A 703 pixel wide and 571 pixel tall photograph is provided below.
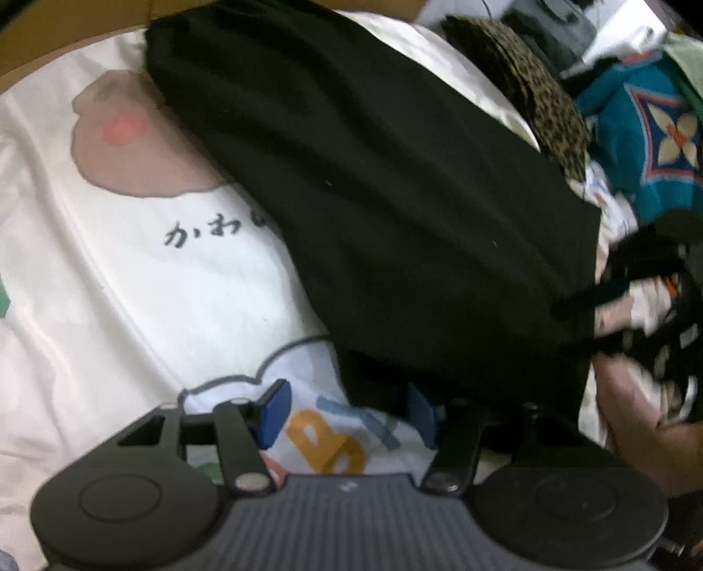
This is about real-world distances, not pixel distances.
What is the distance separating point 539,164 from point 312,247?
11.20 inches

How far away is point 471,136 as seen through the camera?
27.9 centimetres

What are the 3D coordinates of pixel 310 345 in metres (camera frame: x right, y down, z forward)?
(-0.023, 0.023, 0.177)

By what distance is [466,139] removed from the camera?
27.6 cm

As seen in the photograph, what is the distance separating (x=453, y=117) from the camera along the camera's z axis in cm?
27.9

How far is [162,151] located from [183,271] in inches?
3.88

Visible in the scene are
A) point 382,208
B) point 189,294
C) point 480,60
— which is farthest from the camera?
point 480,60

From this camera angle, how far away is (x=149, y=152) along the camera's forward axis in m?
0.181

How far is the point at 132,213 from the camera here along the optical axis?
0.562 feet

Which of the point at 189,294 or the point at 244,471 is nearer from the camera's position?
the point at 244,471

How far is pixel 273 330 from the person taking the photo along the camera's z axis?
6.92 inches

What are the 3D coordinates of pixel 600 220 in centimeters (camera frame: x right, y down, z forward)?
(31.0, -10.5, 30.7)

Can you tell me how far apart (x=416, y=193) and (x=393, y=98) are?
0.374 ft

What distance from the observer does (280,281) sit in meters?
0.188

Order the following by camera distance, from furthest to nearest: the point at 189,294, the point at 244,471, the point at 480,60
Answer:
the point at 480,60
the point at 189,294
the point at 244,471

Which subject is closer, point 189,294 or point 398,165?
point 189,294

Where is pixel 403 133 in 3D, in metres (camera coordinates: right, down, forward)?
(0.042, -0.142, 0.241)

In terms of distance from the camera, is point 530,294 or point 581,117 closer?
point 530,294

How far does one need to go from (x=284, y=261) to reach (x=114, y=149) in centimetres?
16.1

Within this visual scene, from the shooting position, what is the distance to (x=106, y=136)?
0.164m

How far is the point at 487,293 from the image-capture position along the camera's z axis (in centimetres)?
21.6

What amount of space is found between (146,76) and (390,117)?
0.216m

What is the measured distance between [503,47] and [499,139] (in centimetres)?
18.5
